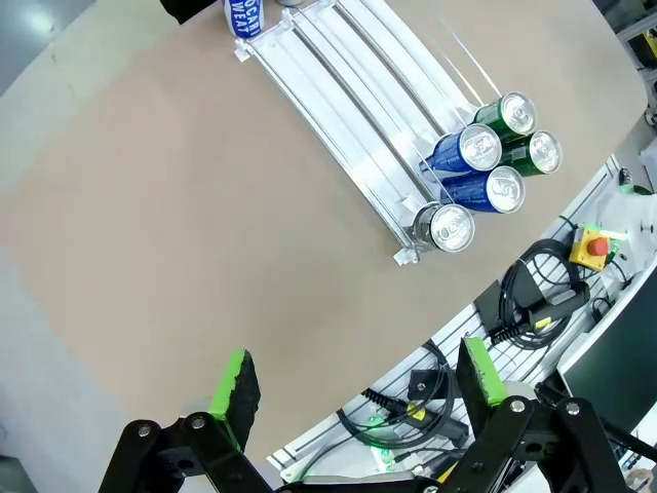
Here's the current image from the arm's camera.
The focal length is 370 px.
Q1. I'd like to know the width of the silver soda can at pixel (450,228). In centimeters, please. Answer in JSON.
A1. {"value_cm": 5.0}

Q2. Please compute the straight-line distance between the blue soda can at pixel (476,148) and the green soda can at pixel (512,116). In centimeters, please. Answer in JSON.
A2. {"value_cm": 6.6}

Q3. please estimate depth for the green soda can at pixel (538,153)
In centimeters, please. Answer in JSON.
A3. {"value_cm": 37.1}

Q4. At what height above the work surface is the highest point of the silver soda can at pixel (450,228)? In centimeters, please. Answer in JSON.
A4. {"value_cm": 12.7}

